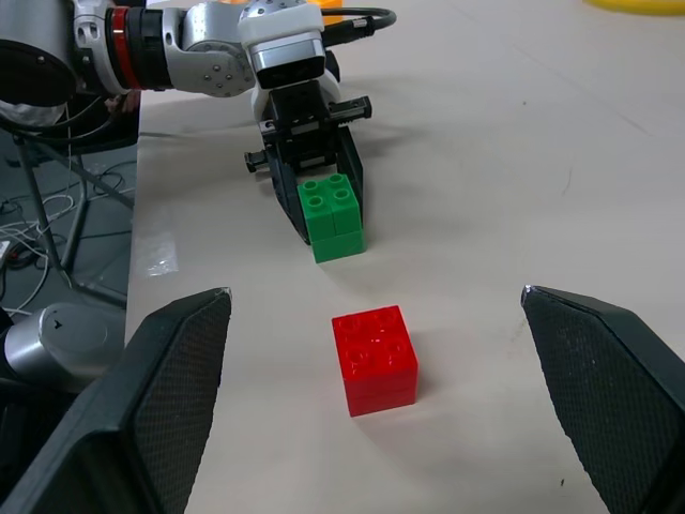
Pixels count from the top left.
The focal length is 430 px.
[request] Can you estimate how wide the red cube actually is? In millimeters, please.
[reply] 28 millimeters
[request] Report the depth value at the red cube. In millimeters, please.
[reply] 161 millimeters
